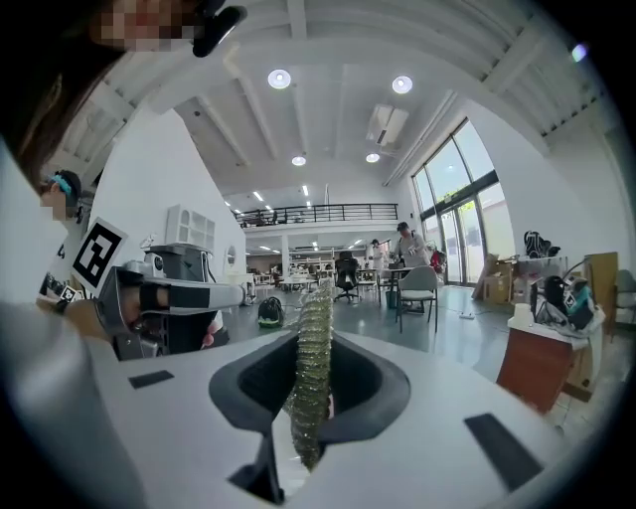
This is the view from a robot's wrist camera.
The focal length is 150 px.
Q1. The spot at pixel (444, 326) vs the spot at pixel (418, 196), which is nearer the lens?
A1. the spot at pixel (444, 326)

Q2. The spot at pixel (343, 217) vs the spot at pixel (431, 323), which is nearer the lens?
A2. the spot at pixel (431, 323)

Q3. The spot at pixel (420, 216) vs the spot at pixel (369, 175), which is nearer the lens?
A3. the spot at pixel (420, 216)

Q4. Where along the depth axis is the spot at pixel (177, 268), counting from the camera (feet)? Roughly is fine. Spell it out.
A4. three feet

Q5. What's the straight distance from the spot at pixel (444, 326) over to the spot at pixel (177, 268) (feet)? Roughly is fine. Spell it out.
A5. nine feet

